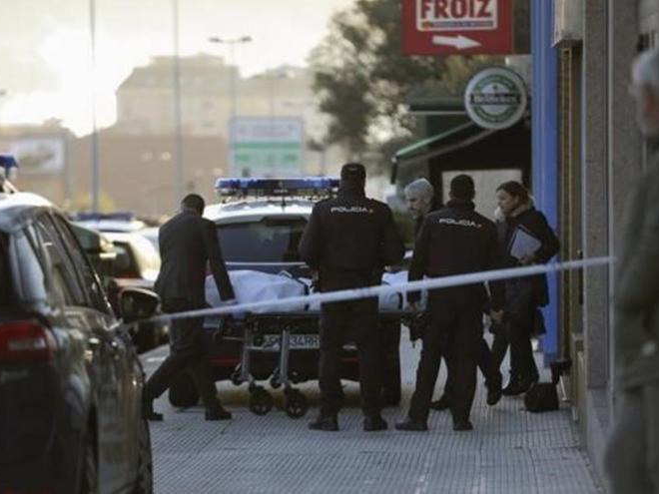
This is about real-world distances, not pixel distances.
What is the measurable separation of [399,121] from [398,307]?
4177 centimetres

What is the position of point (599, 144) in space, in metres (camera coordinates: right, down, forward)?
(1.56, -0.59, 13.68)

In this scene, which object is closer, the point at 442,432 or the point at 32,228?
the point at 32,228

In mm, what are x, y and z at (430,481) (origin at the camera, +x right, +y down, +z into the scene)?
(552, 1279, 12907)

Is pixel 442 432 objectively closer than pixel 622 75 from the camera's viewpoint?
No

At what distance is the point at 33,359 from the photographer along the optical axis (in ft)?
27.8

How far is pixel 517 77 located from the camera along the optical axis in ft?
82.9

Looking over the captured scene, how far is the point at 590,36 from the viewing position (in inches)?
533

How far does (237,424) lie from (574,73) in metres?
3.38

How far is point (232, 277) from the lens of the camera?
56.7 feet

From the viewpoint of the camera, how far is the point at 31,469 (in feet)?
27.7

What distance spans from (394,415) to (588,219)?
150 inches

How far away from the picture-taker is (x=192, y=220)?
16722 millimetres

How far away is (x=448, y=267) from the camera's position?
1535 cm

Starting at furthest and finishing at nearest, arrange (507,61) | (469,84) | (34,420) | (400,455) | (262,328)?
(507,61), (469,84), (262,328), (400,455), (34,420)

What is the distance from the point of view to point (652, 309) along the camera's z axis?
7026mm

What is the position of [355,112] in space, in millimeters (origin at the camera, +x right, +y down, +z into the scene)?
(717, -3653, 64141)

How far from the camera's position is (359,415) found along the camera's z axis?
1705 centimetres

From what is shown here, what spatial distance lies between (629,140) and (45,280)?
3934 millimetres

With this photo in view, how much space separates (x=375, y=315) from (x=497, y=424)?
122 cm

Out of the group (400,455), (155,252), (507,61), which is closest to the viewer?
(400,455)

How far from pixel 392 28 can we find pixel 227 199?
4116 cm

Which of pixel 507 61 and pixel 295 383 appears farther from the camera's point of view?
pixel 507 61
